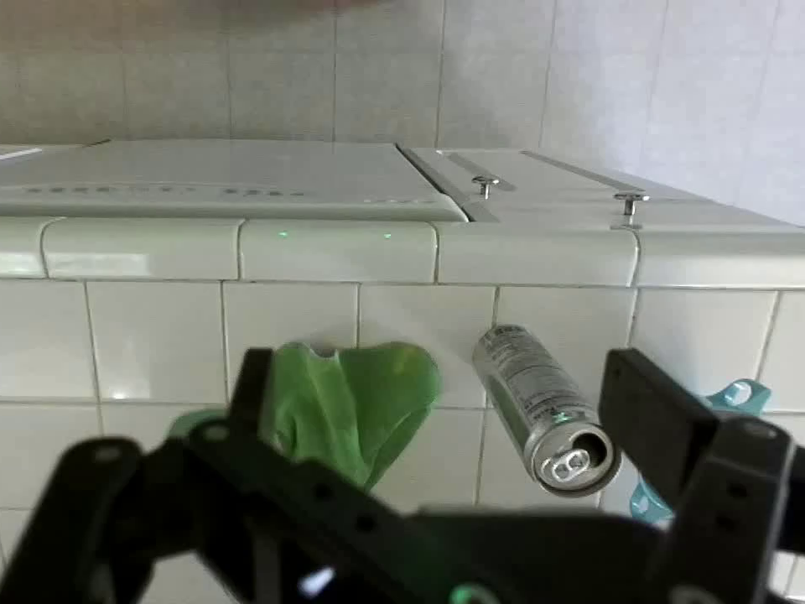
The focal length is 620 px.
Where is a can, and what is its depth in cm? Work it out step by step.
Location: (568, 451)
Edges: (507, 429), (579, 390)
Size in pixels = √((579 - 507)² + (429 - 390)²) = 82 px
True size ≈ 5.1 cm
Distance = focal length · true size / size in pixels = 620 · 5.1 / 82 = 38.6 cm
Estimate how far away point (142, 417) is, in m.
0.537
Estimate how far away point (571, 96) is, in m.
1.345
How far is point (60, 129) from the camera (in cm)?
137.0
